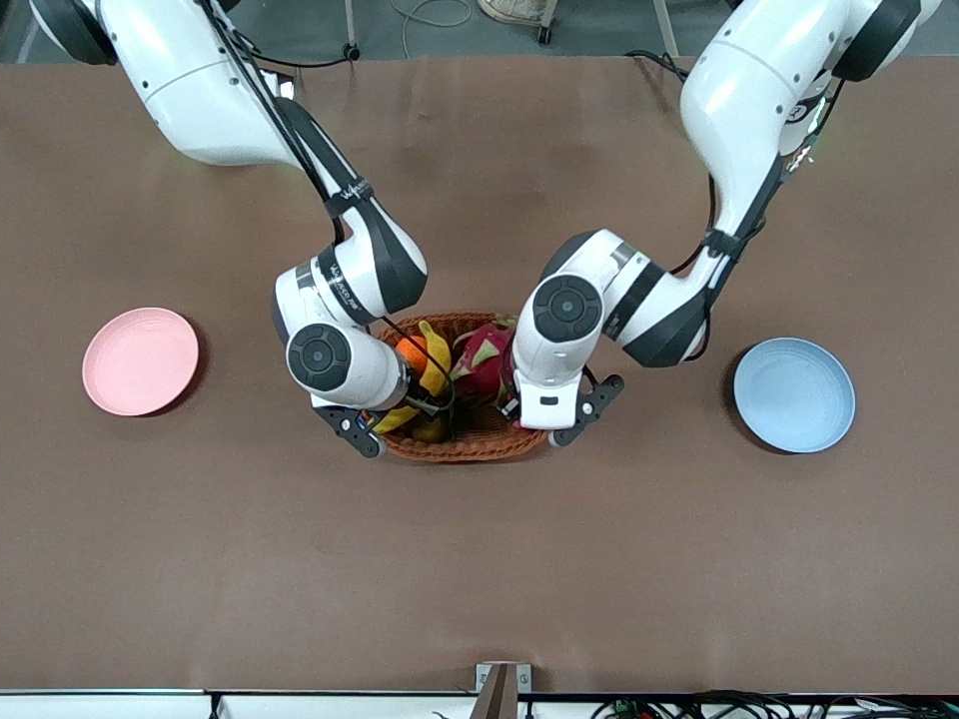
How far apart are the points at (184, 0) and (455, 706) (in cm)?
94.8
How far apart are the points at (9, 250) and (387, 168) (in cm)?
72.0
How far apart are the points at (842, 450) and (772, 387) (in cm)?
14.5
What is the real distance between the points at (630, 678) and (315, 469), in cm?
58.2
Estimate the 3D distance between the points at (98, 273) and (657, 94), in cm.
113.4
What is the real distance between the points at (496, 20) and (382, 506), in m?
2.074
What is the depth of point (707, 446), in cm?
107.9
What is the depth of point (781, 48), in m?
0.626
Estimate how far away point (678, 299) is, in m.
0.687
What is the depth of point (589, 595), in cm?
100.5
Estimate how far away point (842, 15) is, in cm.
63.0
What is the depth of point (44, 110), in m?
1.340
